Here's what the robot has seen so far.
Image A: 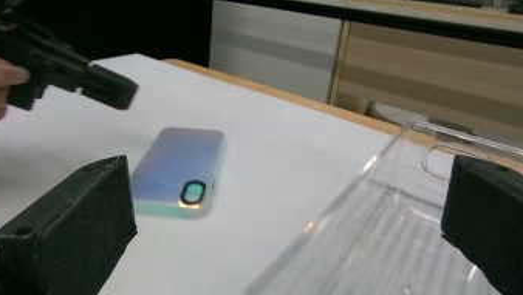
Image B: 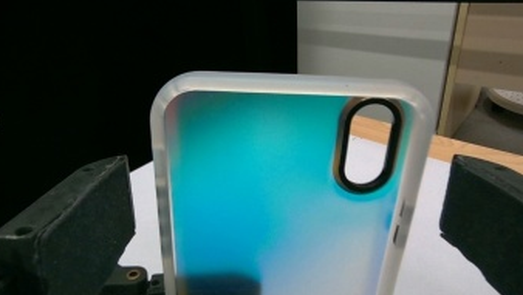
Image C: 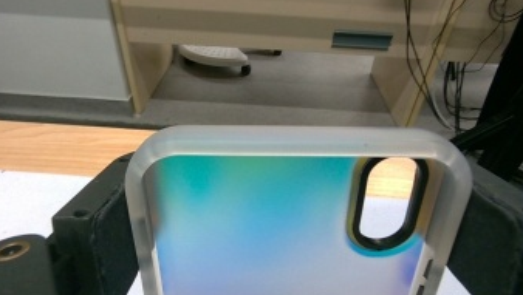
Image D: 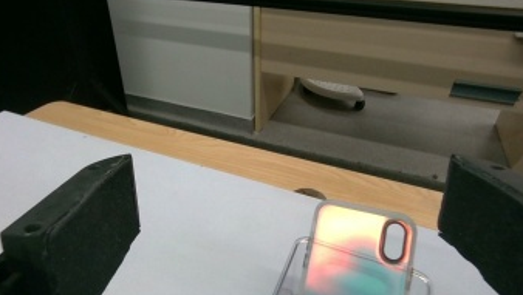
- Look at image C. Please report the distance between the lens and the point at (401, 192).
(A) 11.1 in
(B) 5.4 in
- (A)
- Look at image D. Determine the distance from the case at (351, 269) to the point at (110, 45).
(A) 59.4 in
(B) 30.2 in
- (A)
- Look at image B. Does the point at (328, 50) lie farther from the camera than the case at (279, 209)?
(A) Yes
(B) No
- (A)
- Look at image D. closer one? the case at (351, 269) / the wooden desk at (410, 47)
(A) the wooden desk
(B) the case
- (B)
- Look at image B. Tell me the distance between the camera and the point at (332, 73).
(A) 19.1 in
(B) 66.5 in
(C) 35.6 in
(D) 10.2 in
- (B)
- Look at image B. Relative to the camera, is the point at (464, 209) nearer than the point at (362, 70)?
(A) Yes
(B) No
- (A)
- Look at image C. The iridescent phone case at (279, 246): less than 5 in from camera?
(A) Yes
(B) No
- (A)
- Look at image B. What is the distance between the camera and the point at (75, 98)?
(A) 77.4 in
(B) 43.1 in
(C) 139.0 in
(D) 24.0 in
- (B)
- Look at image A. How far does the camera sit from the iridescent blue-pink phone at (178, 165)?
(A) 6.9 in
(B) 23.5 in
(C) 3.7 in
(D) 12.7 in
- (D)
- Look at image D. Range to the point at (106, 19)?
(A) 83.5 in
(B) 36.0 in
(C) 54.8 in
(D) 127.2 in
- (C)
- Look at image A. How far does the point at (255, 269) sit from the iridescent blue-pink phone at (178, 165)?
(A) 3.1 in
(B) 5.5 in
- (B)
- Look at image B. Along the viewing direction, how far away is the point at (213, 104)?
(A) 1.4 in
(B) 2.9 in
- (B)
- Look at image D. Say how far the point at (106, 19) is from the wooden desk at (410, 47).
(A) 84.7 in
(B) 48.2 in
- (B)
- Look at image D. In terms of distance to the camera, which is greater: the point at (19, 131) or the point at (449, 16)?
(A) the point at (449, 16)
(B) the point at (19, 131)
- (A)
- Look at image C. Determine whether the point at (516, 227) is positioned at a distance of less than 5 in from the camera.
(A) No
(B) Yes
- (B)
